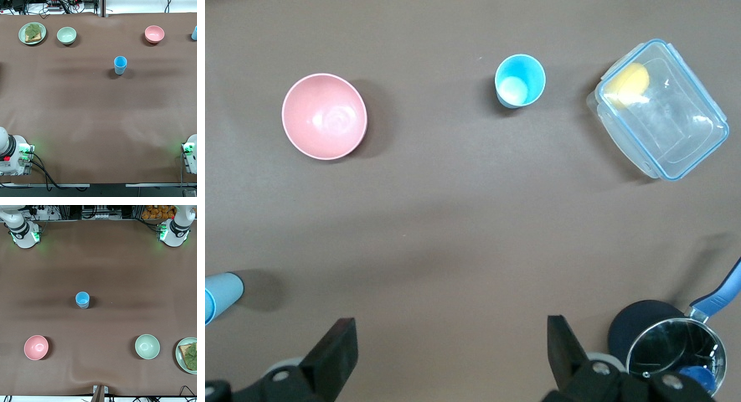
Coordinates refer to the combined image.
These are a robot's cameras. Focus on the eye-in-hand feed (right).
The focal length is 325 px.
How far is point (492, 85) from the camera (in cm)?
56.1
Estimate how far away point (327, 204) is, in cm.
57.9
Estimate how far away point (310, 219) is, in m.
0.582
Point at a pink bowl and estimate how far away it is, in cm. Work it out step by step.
Position in the image: (324, 116)
Edge pixels: (281, 116), (367, 116)
Size in the image = 367 - 281 = 86 px
Real size ≈ 13.3 cm
Depth = focal length * real size / size in the image = 325 * 13.3 / 86 = 50.3 cm
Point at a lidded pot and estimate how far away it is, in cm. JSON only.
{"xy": [669, 348], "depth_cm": 58.2}
